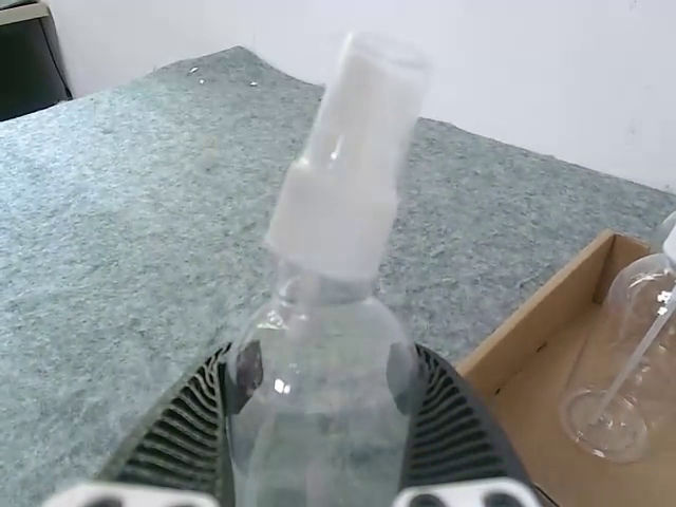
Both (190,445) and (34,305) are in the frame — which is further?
(34,305)

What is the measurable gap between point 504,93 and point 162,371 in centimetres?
36.4

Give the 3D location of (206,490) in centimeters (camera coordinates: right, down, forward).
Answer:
(-2.3, 3.9, 8.0)

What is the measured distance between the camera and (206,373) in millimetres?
106

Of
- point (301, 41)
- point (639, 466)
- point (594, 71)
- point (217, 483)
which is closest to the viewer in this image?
point (217, 483)

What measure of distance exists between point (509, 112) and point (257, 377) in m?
0.40

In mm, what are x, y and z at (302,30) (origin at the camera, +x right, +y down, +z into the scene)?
(-51, -258, 549)

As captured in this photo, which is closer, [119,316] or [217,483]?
[217,483]

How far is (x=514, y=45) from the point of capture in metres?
0.41

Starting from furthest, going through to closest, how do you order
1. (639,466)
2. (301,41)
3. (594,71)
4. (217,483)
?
(301,41)
(594,71)
(639,466)
(217,483)

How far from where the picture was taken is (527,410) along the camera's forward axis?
228mm

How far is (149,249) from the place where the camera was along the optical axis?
1.034 ft

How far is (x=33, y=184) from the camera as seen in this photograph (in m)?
0.38

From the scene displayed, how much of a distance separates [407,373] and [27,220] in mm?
344

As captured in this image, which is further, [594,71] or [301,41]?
[301,41]

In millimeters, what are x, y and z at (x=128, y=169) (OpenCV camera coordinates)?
(-179, -70, 392)

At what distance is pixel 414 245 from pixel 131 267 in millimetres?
182

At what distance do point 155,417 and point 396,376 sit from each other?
51mm

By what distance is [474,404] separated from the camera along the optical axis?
0.316 ft

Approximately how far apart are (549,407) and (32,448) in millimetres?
243

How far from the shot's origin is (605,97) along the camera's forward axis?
38.4cm

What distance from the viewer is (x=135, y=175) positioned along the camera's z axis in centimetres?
38.4

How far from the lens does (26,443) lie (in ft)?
0.72
